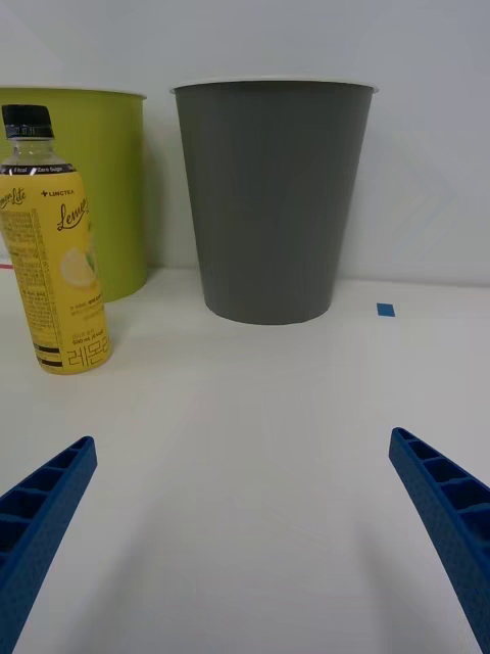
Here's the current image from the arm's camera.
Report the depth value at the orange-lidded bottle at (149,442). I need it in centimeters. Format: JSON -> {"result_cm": null}
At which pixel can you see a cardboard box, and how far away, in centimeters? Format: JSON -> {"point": null, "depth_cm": null}
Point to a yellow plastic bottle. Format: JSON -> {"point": [55, 251]}
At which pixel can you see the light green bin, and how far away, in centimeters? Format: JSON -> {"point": [105, 184], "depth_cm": 43.8}
